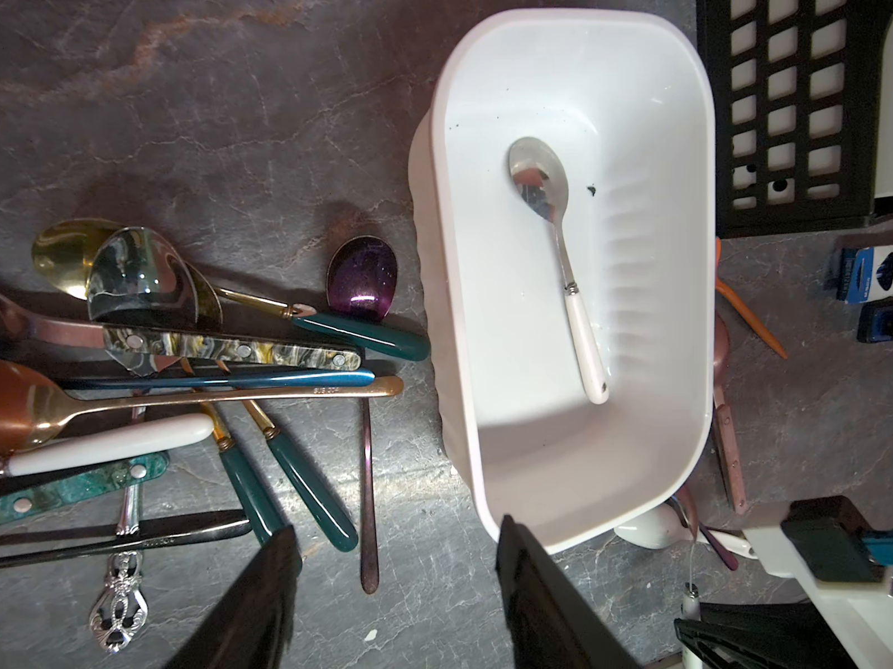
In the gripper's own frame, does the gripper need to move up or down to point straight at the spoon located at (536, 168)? Move up.
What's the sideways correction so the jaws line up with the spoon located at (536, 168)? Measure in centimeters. Should be 8.4cm right.
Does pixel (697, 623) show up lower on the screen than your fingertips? Yes.
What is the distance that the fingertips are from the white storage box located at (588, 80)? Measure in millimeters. Distance is 249mm.
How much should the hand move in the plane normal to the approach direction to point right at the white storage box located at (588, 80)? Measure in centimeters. Move 10.9cm right and 11.2cm up.
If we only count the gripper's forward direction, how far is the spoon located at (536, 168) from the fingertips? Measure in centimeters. 18.9cm more.
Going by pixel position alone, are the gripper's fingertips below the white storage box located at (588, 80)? Yes.
